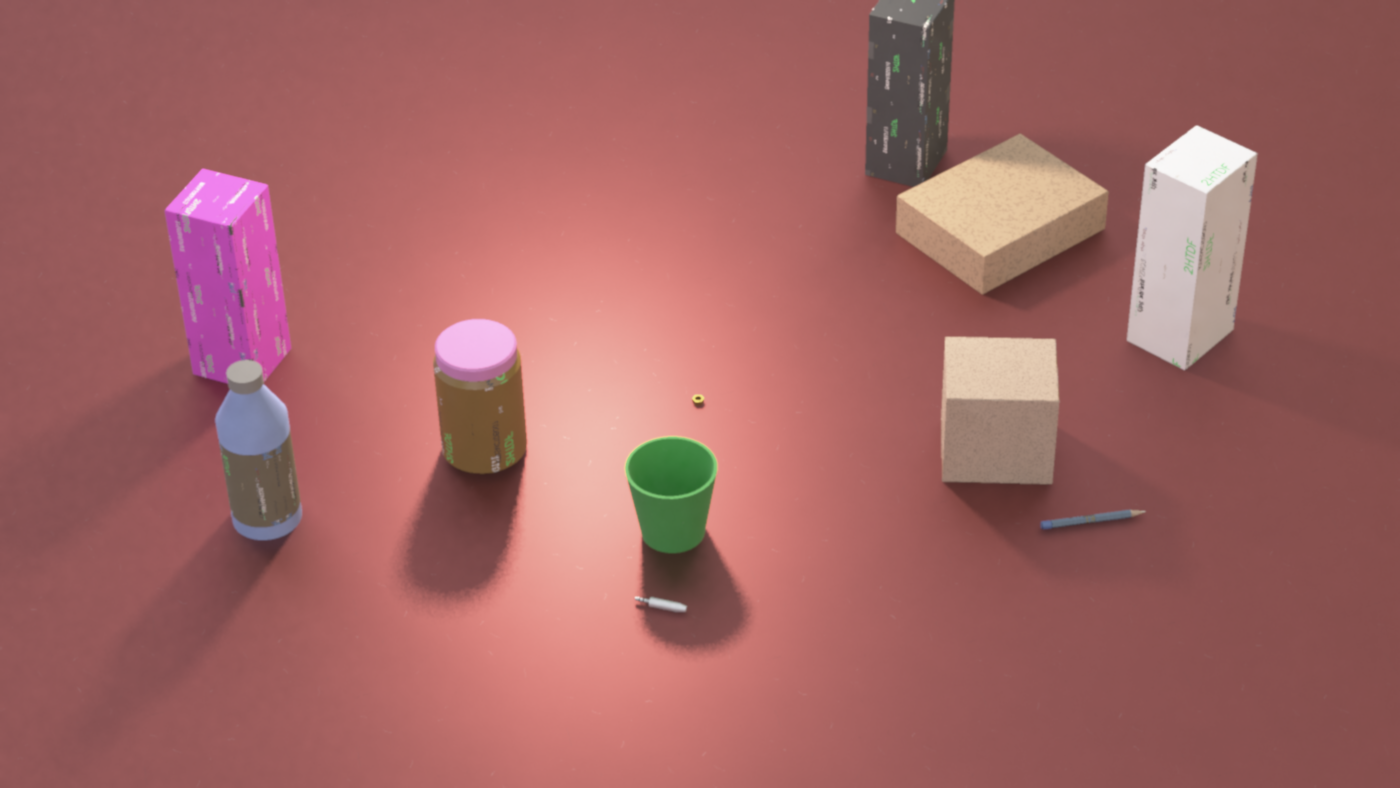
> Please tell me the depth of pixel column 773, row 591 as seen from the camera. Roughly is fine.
Approximately 2.4 m
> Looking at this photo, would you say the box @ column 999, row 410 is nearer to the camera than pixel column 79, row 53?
Yes
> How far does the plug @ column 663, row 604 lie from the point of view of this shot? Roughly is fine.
Approximately 2.4 m
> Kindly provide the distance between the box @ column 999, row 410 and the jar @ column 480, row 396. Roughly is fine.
Approximately 0.5 m
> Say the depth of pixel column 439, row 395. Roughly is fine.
Approximately 2.5 m
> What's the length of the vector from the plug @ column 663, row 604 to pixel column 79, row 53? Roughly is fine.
Approximately 1.1 m
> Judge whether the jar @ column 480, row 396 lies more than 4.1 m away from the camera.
No
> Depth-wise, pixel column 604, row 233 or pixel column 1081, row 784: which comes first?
Pixel column 1081, row 784
